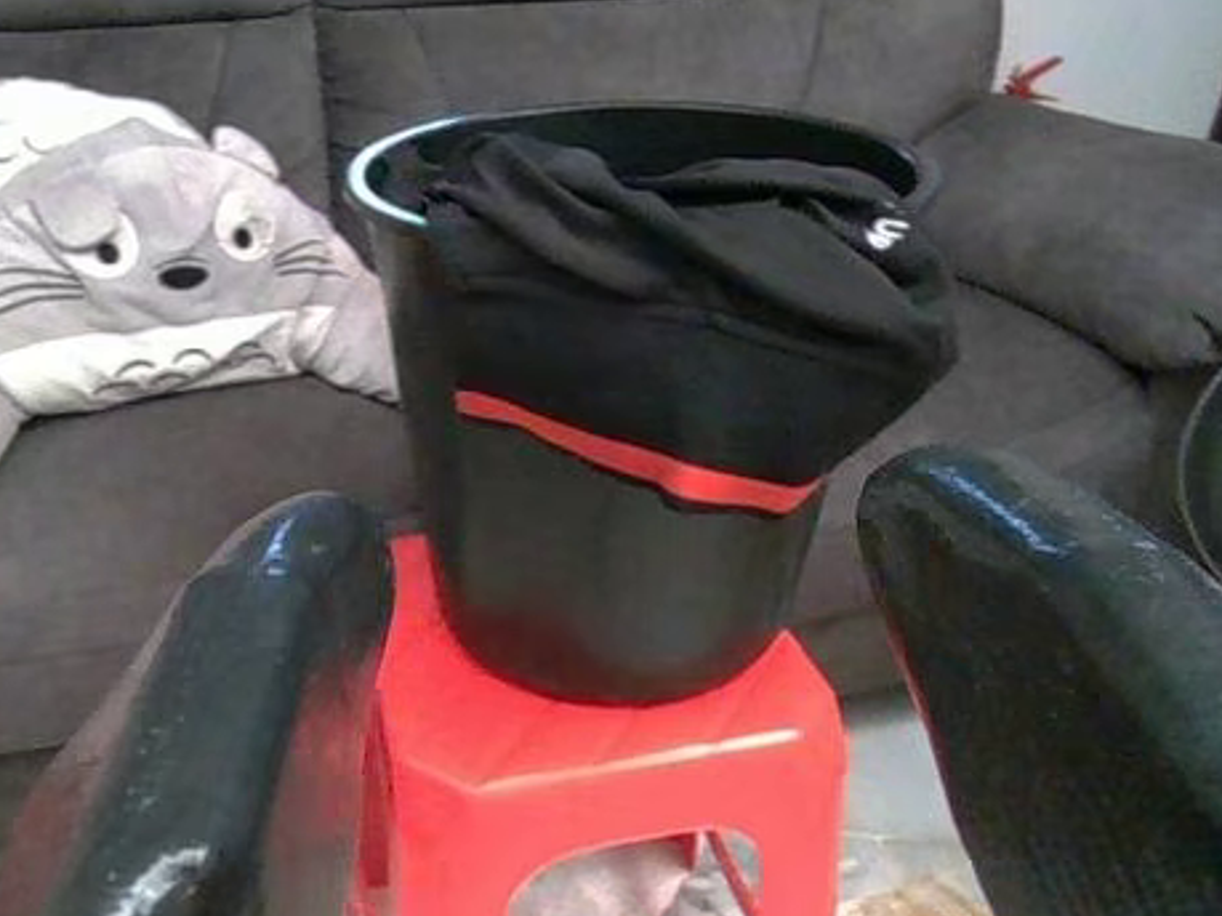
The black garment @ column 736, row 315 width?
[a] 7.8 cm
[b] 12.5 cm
[b]
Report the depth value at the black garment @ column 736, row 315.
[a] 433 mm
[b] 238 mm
[a]
